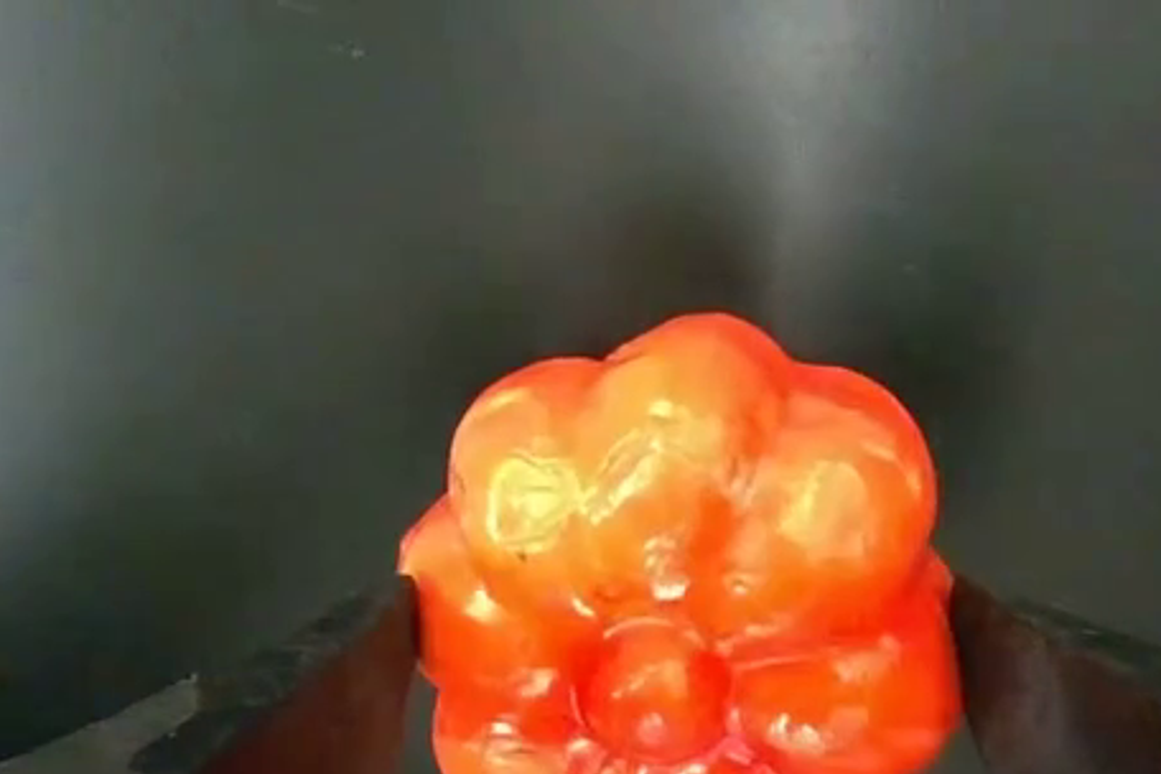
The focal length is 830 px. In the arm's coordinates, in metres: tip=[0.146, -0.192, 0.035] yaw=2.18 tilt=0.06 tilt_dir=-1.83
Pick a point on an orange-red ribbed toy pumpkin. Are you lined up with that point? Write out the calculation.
Orange-red ribbed toy pumpkin: at (678, 612)
Where the gripper would land: (687, 609)
Offset right in the picture ≈ -0.002 m
Offset up in the picture ≈ 0.005 m
Picture right, in the arm's axes = (cos(yaw), sin(yaw)) = (cos(2.18), sin(2.18)) = (-0.572, 0.820)
Picture up, in the arm's axes = (-sin(yaw), cos(yaw)) = (-0.820, -0.572)
Move = offset right · picture right + offset up · picture up = -0.002 · (-0.572, 0.820) + 0.005 · (-0.820, -0.572) = (-0.003, -0.004) m
New position = tip + move = (0.146, -0.192) + (-0.003, -0.004) = (0.143, -0.196) m
Distance to move = √((-0.003)² + (-0.004)²) = 0.005 m
Lined up (within 0.02 m)? 0.005 < 0.02, so yes
